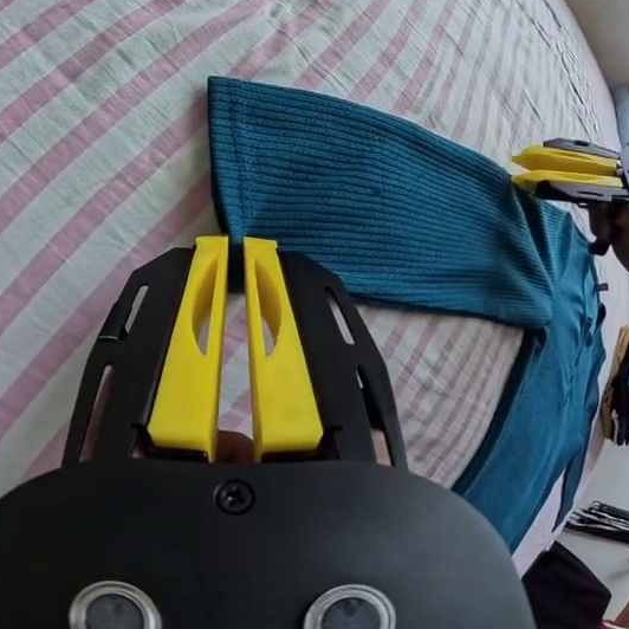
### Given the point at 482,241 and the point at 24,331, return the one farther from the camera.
the point at 482,241

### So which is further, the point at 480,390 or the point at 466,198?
the point at 480,390

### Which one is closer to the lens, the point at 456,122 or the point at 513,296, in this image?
the point at 456,122

